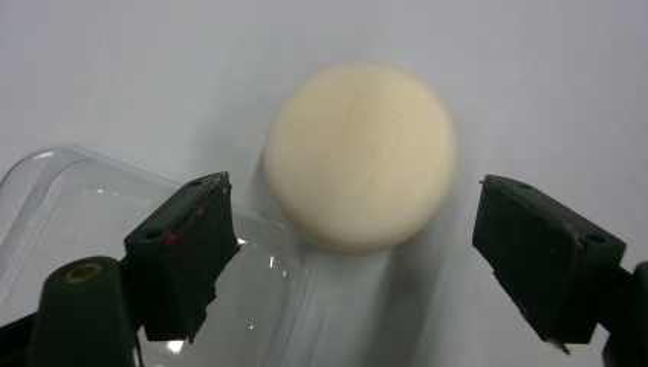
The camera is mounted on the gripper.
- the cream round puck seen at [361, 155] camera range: 10.5 cm.
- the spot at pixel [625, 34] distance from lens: 14.2 cm.
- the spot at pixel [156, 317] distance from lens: 6.7 cm.
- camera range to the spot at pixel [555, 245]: 6.7 cm.
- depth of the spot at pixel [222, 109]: 15.6 cm.
